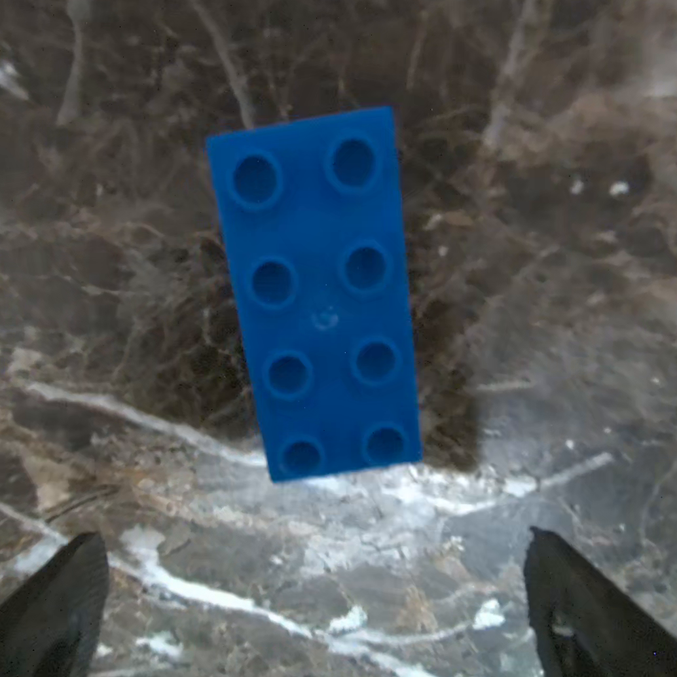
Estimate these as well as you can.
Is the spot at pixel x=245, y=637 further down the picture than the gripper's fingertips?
Yes.
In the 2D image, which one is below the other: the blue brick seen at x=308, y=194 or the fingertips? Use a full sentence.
In the 2D image, the fingertips are below the blue brick seen at x=308, y=194.
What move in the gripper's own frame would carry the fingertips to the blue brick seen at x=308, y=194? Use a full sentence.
The end effector reaches the blue brick with its fingertips after moving 1 mm to the left, 70 mm up and 15 mm forward.
